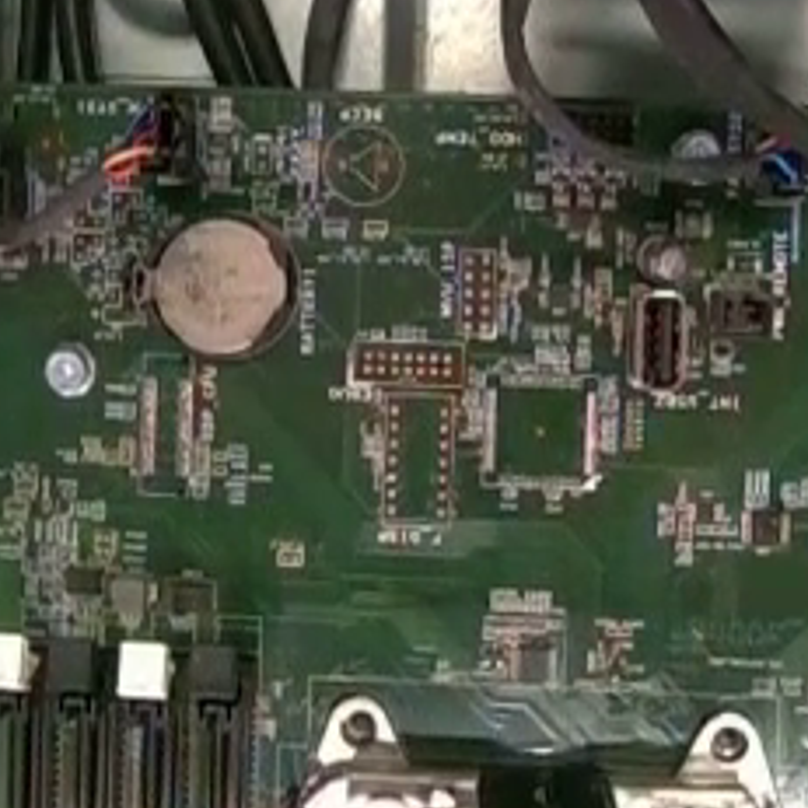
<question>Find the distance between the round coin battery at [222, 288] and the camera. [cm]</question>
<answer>20.5 cm</answer>
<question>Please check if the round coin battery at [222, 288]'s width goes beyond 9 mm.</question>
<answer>yes</answer>
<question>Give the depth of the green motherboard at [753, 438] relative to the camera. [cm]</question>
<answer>20.9 cm</answer>
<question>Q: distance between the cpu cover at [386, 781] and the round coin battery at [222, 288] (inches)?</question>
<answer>3.0 in</answer>
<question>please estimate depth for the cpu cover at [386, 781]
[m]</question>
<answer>0.199 m</answer>
